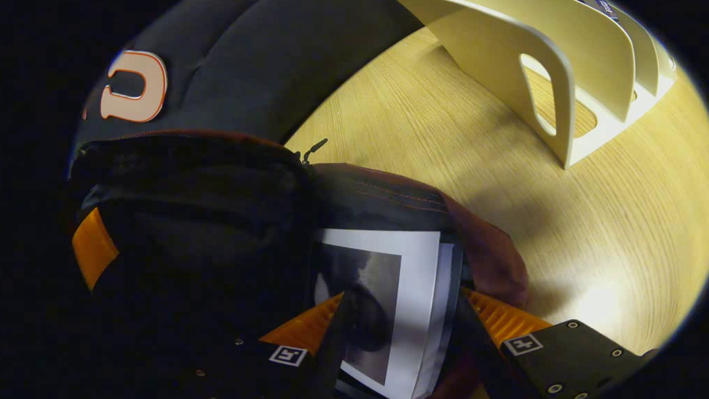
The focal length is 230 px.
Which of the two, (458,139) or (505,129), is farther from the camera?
(458,139)

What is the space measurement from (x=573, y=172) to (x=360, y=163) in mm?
260

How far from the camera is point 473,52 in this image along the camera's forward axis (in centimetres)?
14.3

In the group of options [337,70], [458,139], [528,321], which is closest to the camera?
[528,321]

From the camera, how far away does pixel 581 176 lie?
109mm

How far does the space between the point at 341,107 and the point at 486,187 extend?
0.342 meters

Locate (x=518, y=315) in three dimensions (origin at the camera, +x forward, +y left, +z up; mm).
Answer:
(70, -75, -64)

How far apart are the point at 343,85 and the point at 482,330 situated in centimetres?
52.9

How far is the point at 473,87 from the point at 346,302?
0.283m

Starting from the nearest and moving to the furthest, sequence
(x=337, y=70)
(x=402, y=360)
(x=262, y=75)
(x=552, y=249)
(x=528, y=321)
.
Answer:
(x=528, y=321) → (x=402, y=360) → (x=552, y=249) → (x=262, y=75) → (x=337, y=70)

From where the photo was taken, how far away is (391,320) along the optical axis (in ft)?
0.346

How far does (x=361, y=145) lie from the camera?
32.1 centimetres

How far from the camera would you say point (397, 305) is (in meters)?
0.106

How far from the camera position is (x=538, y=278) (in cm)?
11.9

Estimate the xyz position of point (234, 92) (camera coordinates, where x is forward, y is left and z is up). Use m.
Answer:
(0.358, 0.258, 0.243)

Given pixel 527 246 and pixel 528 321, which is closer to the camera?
pixel 528 321

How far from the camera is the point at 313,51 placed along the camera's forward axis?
328mm

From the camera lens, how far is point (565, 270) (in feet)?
0.339

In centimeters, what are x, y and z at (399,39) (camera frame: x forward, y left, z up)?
(36.1, -7.9, 40.1)

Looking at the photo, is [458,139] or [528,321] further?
[458,139]

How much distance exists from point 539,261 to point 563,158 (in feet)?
0.323

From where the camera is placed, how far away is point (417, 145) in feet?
0.804

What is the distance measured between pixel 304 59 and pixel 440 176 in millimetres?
360
